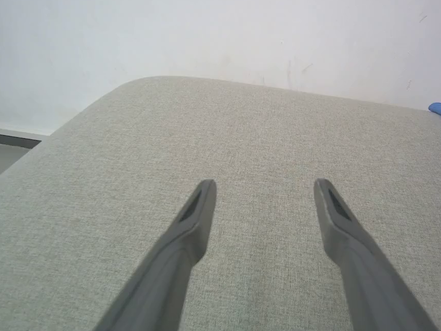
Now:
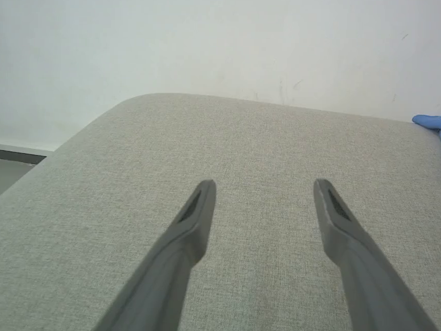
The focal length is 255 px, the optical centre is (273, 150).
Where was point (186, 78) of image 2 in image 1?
[189, 60]
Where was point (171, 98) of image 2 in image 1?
[173, 81]
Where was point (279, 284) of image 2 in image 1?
[289, 287]
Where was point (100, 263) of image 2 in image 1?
[92, 259]
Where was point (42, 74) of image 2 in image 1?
[41, 55]
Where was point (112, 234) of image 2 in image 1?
[106, 227]
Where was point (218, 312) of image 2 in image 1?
[221, 318]
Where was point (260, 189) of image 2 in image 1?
[268, 180]
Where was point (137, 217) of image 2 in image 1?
[133, 209]
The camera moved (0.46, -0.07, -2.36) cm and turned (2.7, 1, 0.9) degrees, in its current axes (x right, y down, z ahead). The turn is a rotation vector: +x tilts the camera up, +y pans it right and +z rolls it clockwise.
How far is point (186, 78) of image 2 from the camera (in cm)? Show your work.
In image 1: (189, 60)
Lens distortion: small
Corrected for the turn = (189, 60) rotated by (-2.7, -1, -0.9) degrees = (184, 74)
Parallax in y = 74 - 78 = -4 px, too small to triangulate
Depth ≈ 59.8 cm
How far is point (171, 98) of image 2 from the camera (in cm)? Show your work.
In image 1: (173, 81)
Lens distortion: small
Corrected for the turn = (173, 81) rotated by (-2.7, -1, -0.9) degrees = (168, 95)
Parallax in x = 168 - 171 = -3 px, too small to triangulate
Depth ≈ 45.7 cm
